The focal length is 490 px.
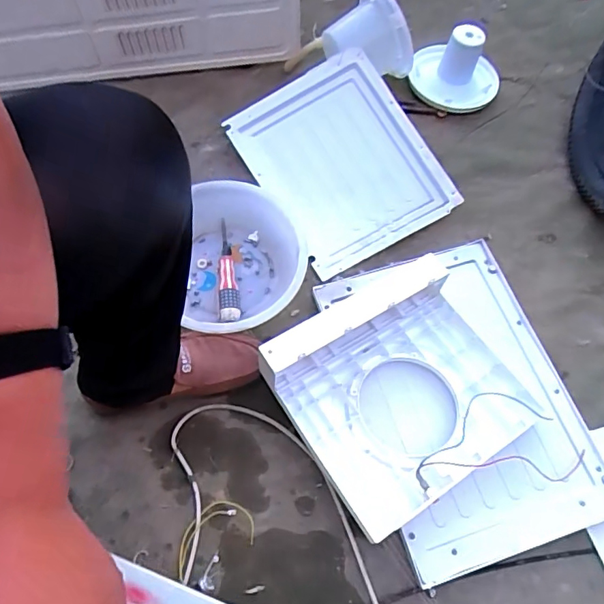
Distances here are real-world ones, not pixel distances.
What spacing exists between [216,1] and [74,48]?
31.0 centimetres

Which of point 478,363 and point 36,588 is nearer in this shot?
point 36,588

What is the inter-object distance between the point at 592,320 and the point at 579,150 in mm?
321

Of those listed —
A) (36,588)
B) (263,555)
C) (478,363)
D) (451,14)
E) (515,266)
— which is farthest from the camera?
(451,14)

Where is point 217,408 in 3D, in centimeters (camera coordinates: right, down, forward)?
(-12.5, 15.6, 72.4)

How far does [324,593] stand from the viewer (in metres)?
0.617

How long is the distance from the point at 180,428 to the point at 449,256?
49.7 centimetres

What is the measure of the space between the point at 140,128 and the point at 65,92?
0.055 meters

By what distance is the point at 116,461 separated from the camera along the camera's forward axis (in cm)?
68.5

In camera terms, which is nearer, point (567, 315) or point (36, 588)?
point (36, 588)

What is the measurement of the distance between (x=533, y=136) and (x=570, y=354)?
42.0cm

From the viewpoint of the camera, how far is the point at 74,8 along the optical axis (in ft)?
3.056

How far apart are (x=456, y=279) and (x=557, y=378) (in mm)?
206

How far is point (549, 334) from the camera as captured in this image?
775mm

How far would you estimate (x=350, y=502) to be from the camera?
2.002ft

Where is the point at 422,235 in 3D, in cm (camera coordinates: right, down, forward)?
(20.4, -11.3, 83.2)

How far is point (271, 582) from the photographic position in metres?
0.623

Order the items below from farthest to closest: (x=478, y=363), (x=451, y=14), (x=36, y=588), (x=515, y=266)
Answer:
(x=451, y=14) > (x=515, y=266) > (x=478, y=363) > (x=36, y=588)

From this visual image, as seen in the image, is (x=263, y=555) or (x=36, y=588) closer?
(x=36, y=588)

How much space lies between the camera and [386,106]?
88.8 cm

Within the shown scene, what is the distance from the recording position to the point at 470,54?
2.918ft

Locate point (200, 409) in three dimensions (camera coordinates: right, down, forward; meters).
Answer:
(-0.149, 0.158, 0.721)

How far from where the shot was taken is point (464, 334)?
0.733 m
